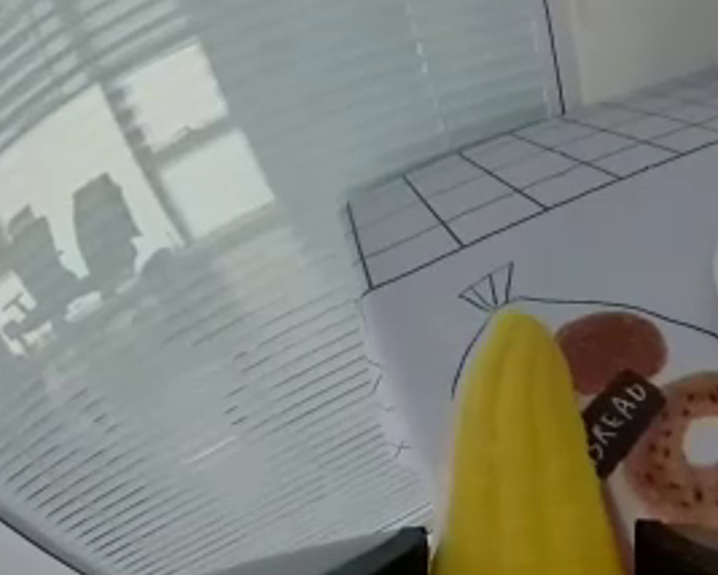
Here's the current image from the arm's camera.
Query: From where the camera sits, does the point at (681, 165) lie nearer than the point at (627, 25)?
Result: Yes.
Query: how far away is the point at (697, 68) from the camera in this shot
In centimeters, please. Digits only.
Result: 42.6
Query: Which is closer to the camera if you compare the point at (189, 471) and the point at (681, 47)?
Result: point at (681, 47)
